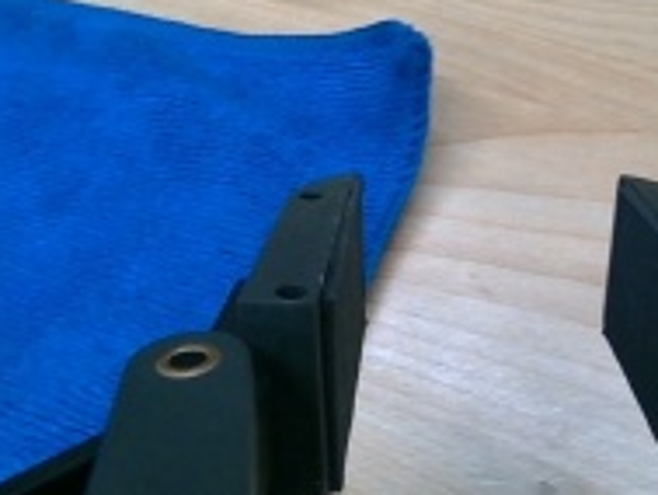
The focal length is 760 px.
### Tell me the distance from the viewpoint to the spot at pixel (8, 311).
16.9 cm.

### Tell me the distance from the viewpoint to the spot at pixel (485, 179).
16.8 cm.

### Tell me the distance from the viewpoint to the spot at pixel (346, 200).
9.7 cm.

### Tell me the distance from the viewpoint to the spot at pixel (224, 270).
16.6 cm.

